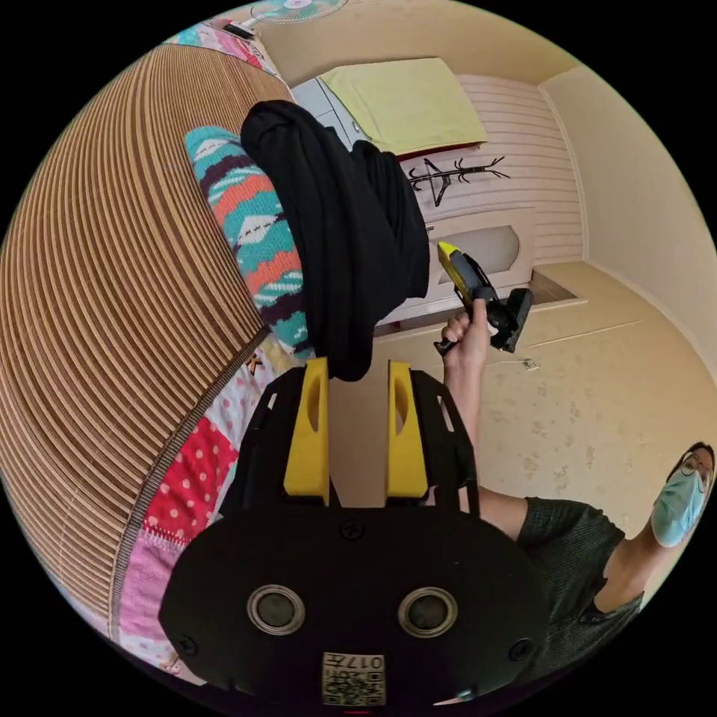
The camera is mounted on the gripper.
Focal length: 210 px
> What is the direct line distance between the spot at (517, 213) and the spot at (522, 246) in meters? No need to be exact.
approx 0.3 m
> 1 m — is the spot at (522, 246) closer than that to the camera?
No
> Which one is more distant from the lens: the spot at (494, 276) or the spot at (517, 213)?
That's the spot at (494, 276).
